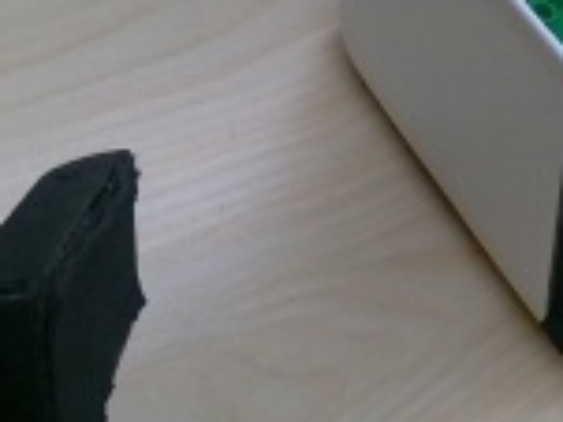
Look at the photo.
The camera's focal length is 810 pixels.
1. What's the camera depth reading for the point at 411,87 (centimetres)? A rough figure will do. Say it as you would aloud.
Twenty-four centimetres.
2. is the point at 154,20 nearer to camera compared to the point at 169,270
No.
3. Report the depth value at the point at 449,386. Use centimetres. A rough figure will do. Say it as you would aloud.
Twenty-three centimetres.
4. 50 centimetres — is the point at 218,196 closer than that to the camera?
Yes.
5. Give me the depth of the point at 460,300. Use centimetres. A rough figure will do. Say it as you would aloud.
Twenty-five centimetres.
